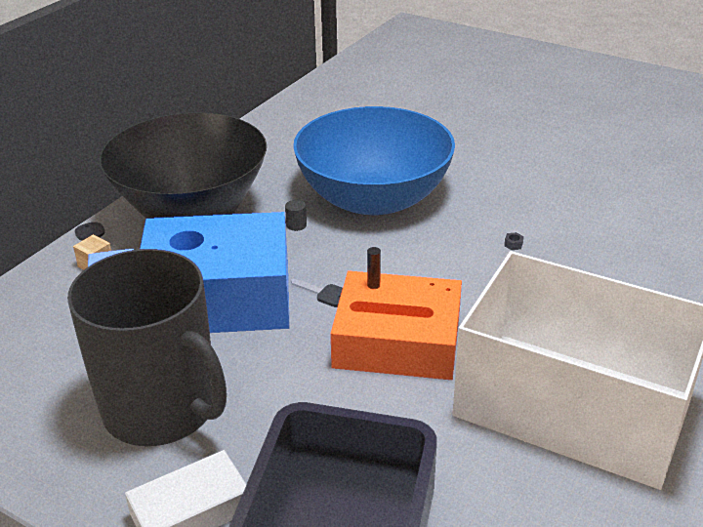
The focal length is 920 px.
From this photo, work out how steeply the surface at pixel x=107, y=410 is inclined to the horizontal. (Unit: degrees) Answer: 87
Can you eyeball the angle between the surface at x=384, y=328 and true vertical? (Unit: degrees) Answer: 90
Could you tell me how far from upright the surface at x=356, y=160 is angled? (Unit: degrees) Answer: 48
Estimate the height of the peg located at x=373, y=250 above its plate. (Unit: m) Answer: 0.03
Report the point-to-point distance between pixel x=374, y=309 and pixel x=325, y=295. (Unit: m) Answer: 0.07
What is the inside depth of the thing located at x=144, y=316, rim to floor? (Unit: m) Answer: 0.11
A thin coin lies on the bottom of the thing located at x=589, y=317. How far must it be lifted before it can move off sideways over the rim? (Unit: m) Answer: 0.08
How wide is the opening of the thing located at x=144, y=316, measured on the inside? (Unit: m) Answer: 0.09
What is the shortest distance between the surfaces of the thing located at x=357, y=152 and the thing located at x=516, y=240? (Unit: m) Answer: 0.08
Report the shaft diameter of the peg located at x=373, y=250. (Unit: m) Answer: 0.01
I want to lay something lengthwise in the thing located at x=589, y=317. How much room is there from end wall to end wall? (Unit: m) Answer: 0.15
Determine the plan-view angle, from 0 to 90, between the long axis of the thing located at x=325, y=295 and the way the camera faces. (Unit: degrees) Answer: 58
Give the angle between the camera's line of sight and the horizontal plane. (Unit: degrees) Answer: 36
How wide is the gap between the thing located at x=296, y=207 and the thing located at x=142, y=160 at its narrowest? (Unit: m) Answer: 0.04
